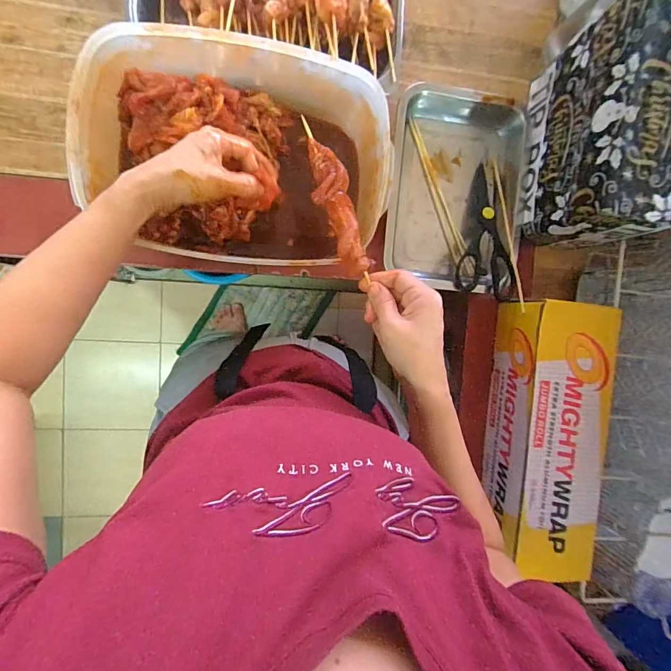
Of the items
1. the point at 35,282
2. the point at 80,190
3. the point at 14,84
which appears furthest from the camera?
the point at 14,84

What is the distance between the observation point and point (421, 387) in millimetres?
355

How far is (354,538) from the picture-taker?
21.8 centimetres

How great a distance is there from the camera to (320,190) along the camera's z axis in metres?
0.378

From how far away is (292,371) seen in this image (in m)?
0.433

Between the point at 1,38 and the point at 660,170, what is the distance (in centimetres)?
75.6

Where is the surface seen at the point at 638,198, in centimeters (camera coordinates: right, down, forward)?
(31.8, -14.4, 40.3)

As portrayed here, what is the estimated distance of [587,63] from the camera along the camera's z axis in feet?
1.435

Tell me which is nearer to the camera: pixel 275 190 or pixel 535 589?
pixel 535 589

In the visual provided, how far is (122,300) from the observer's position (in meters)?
1.239

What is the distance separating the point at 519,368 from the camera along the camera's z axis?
512 millimetres

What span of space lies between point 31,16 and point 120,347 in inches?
38.51

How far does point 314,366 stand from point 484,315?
0.305 meters

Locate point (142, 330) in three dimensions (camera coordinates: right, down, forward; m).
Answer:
(-0.639, -0.017, 1.273)

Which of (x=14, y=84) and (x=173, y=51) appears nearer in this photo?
(x=173, y=51)

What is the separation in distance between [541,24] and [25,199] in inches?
28.83

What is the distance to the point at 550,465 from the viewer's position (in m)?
0.487

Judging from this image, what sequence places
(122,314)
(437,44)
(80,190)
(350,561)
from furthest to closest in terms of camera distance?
1. (122,314)
2. (437,44)
3. (80,190)
4. (350,561)

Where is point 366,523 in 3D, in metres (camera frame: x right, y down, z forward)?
(0.018, 0.112, 0.229)

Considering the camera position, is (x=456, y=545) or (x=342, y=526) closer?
(x=342, y=526)

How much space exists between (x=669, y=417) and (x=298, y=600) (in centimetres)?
46.3

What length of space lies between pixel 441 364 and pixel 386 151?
0.234m

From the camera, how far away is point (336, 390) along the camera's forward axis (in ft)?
1.406
